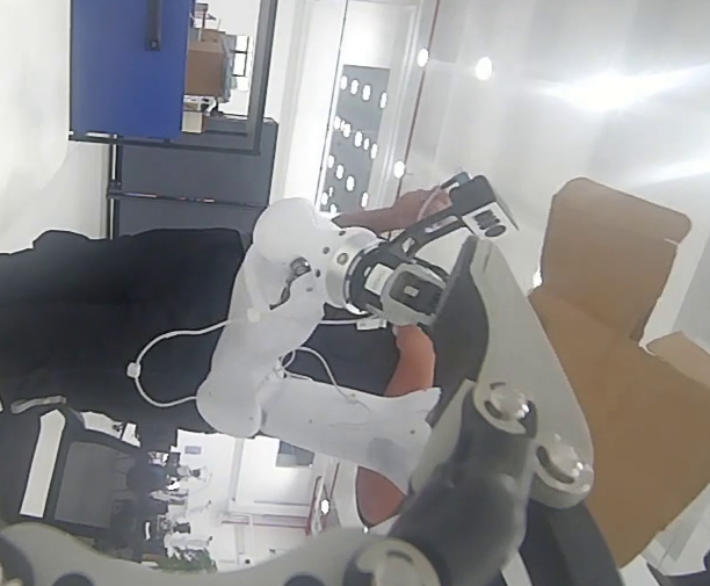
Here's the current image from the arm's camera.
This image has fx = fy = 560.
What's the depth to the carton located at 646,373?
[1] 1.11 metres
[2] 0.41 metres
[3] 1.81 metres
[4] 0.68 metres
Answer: [2]
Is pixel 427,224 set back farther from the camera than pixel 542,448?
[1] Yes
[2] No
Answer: [1]
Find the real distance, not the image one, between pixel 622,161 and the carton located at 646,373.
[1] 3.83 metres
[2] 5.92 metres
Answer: [2]
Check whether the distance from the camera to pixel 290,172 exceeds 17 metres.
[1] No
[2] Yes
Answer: [1]
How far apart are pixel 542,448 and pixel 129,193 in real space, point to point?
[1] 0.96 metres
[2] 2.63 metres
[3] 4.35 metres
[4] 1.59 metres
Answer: [3]
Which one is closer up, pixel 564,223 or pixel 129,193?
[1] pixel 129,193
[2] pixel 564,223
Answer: [2]
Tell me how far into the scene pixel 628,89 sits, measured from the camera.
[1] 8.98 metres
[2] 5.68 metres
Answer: [2]
